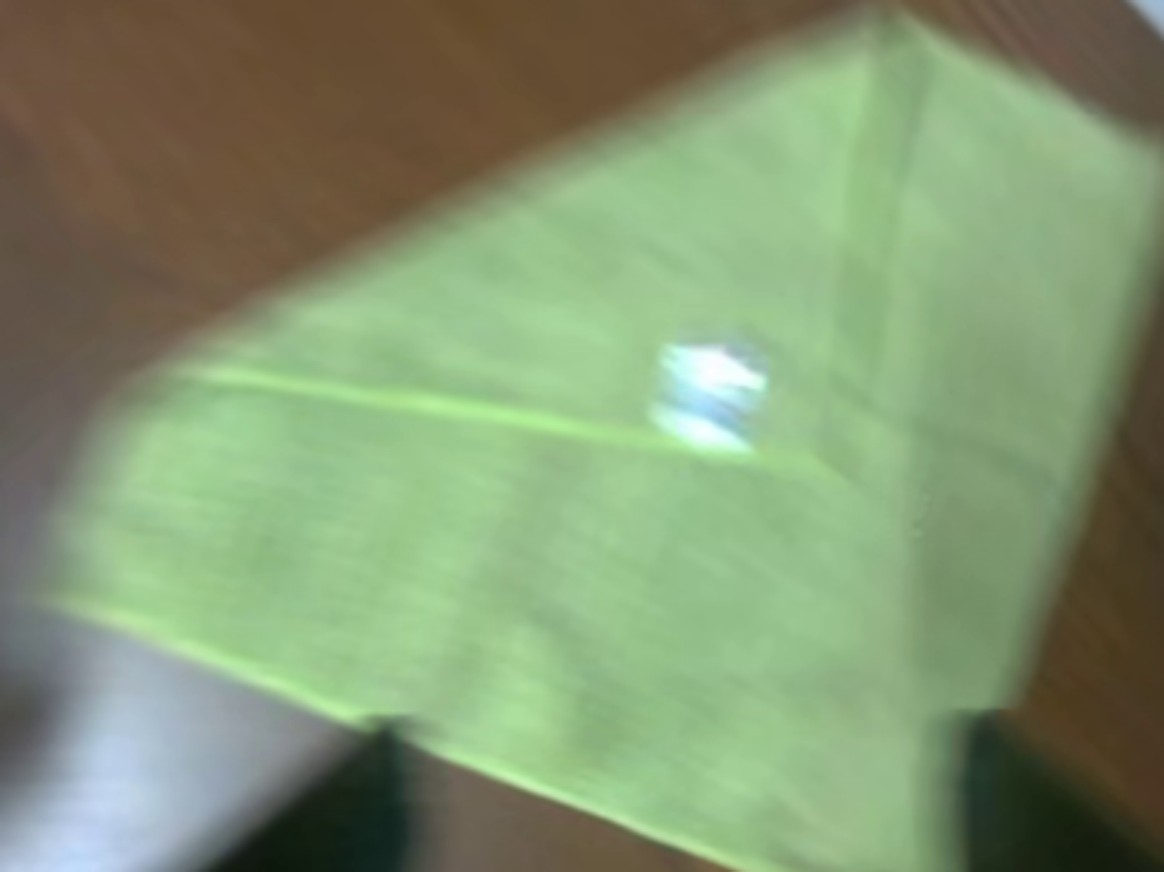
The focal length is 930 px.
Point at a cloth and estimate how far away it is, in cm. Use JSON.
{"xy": [673, 627], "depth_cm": 30.5}
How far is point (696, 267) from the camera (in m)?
0.33
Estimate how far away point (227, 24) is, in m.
0.32
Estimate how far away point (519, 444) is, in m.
0.31
